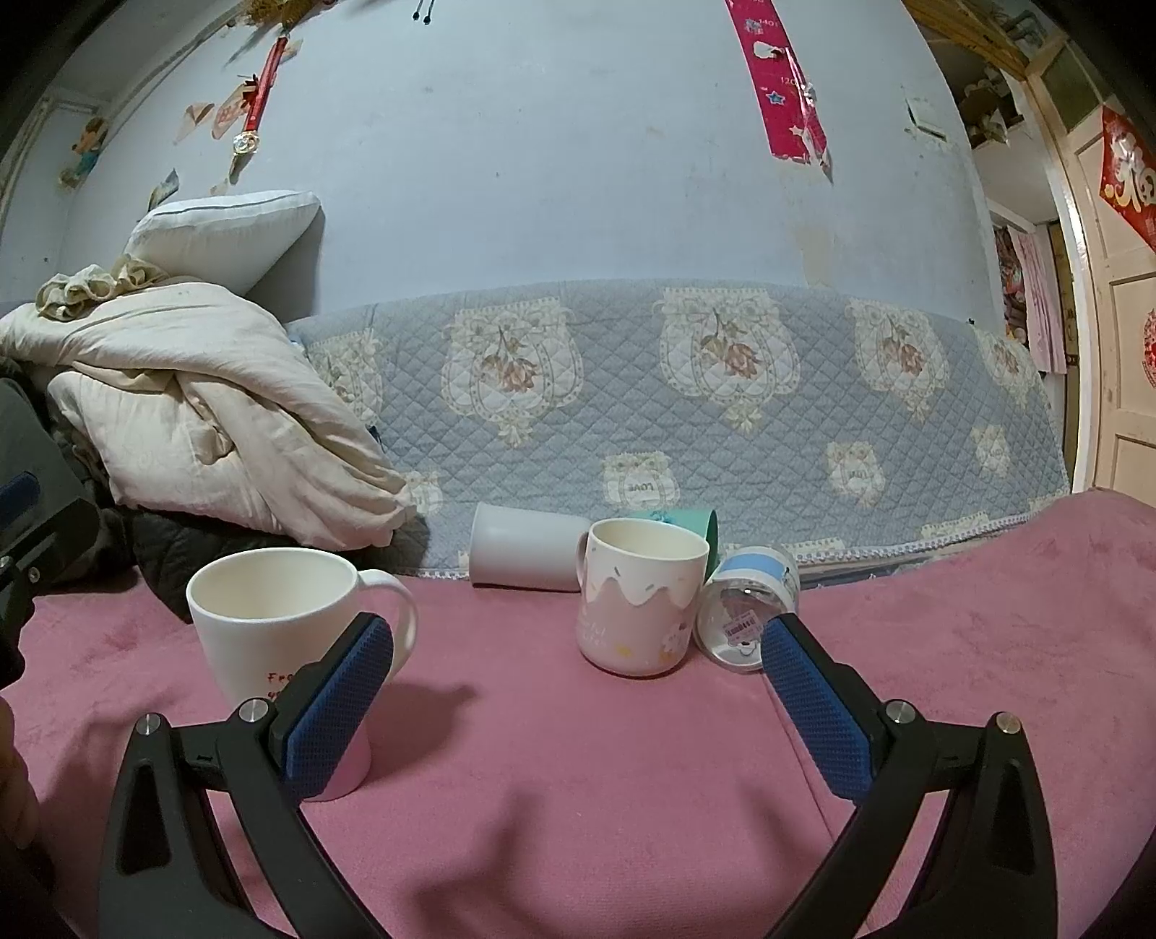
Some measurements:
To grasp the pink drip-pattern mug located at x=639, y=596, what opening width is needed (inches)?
~3.0 in

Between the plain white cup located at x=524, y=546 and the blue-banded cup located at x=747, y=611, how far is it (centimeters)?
~20.0 cm

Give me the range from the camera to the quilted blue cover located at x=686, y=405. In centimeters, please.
~53.4 cm

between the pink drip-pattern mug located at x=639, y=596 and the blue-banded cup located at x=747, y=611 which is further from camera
The blue-banded cup

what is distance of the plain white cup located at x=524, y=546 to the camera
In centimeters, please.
~39.4 cm

